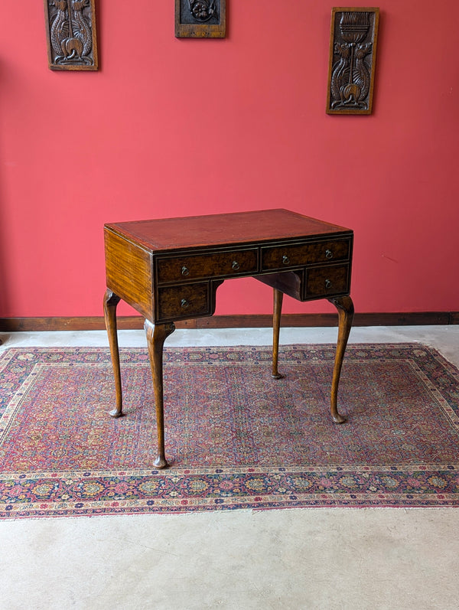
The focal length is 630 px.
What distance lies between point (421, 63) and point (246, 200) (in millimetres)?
1355

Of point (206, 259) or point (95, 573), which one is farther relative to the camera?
point (206, 259)

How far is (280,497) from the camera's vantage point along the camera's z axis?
2.40m

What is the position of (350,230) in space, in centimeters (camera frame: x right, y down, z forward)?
(52, -32, 273)

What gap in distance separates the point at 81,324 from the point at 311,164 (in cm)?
181

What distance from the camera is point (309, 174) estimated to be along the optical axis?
4.00 meters

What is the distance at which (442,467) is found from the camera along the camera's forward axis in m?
2.60

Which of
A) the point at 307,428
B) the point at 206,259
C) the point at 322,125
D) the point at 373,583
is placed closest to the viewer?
the point at 373,583

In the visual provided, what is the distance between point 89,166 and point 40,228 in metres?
0.50

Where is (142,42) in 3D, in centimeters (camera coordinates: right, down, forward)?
(-51, -154, 370)

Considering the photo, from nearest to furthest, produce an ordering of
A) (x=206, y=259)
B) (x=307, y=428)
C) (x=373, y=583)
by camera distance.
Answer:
(x=373, y=583)
(x=206, y=259)
(x=307, y=428)

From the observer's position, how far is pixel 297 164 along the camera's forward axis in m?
3.98

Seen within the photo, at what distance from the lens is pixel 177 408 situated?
3090mm

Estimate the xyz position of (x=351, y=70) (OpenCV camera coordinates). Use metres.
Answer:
(0.74, -1.42, 3.81)

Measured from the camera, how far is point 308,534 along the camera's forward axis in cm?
220

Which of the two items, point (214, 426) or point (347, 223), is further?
point (347, 223)

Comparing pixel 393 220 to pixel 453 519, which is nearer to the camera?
pixel 453 519

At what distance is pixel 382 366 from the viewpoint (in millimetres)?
3578

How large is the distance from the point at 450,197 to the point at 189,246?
7.91ft

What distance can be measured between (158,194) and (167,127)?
0.41 metres

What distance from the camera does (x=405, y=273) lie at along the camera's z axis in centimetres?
421

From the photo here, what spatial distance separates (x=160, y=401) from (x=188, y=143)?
6.43 feet

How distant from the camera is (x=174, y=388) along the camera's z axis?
3.29 m
